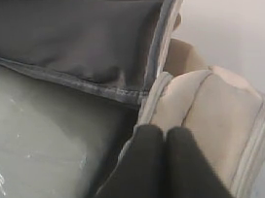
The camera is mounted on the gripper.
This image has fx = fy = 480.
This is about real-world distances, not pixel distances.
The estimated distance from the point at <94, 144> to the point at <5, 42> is 11.3 cm.
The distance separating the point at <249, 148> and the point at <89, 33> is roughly 16.5 cm.
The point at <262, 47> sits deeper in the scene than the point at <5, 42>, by 19.9 cm.
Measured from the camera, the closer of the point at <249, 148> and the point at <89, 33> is the point at <249, 148>.
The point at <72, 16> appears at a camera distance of 41.1 cm.
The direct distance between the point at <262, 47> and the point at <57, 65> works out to 31.0 cm.
